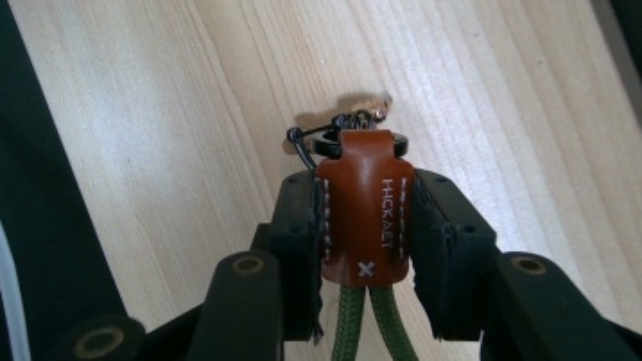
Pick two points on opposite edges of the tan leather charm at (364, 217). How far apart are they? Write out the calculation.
Actual size ~ 3.4 cm
Edge pixels: (364, 132), (364, 284)
Apparent size = 284 - 132 = 152 px
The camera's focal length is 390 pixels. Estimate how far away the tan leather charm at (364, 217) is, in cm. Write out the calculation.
Distance from the camera = focal length * actual size / apparent size = 390 * 3.4 / 152 = 8.7 cm
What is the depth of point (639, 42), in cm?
16.8
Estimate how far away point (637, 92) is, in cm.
17.5
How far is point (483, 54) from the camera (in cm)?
17.9
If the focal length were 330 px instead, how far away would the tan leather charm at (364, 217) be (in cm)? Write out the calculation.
Distance from the camera = focal length * actual size / apparent size = 330 * 3.4 / 152 = 7.4 cm
